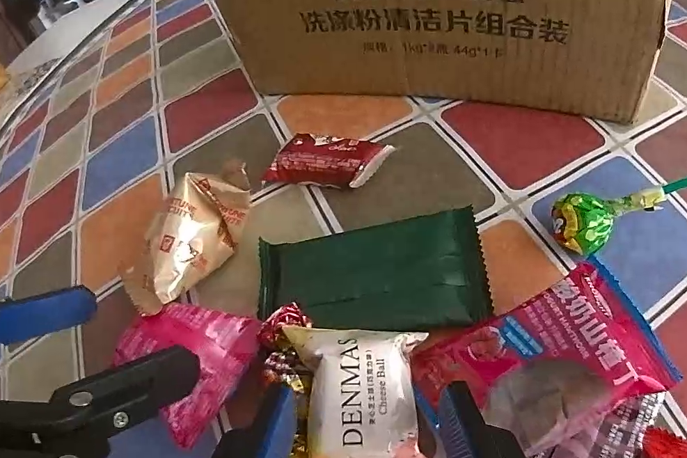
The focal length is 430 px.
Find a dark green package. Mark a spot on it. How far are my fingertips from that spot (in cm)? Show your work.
Where the fingertips would meet: at (370, 395), depth ≈ 12.9 cm
Dark green package: at (413, 273), depth ≈ 16.1 cm
Forward = object depth − fingertip depth = 16.1 − 12.9 = 3.2 cm
Right of the fingertips ≈ 1.6 cm
Down from the fingertips ≈ -3.8 cm
Straight-line distance = √(forward² + right² + down²) = √(3.2² + 1.6² + (-3.8)²) = 5.2 cm
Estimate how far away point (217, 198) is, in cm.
16.7
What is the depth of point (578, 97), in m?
0.186
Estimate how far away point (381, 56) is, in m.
0.204
